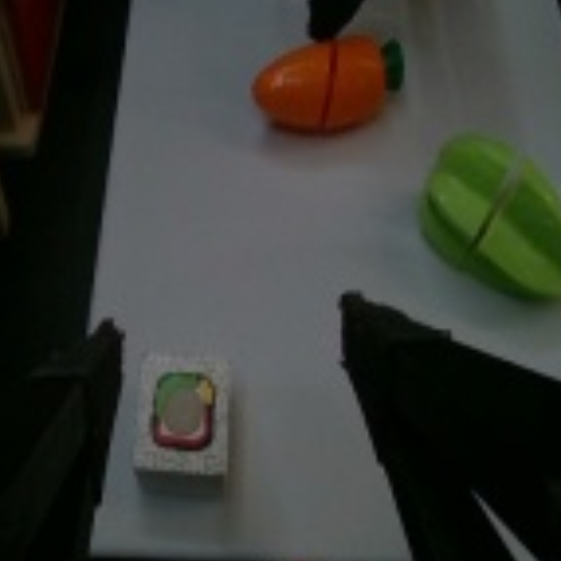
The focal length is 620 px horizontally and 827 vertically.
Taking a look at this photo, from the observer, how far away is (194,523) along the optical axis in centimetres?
23.3

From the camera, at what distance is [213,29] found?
0.34 metres

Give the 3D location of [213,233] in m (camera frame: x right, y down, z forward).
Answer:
(-0.031, -0.017, 0.286)

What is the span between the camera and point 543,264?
0.27 metres

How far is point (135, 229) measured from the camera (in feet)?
0.93

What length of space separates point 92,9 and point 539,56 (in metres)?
0.25

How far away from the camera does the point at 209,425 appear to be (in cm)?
22.3

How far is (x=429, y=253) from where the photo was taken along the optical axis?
292mm

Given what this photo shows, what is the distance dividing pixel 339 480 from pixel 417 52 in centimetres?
18.9

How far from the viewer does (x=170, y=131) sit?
30.8cm

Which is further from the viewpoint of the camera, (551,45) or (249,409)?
(551,45)

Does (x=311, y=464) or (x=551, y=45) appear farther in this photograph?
(x=551, y=45)

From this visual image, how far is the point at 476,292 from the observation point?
0.29 metres

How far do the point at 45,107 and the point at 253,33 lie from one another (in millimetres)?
118

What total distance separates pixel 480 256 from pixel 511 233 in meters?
0.01

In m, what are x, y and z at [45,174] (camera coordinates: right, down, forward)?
(-0.116, -0.039, 0.293)

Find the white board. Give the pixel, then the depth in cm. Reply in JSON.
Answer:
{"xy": [229, 245], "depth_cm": 28.4}
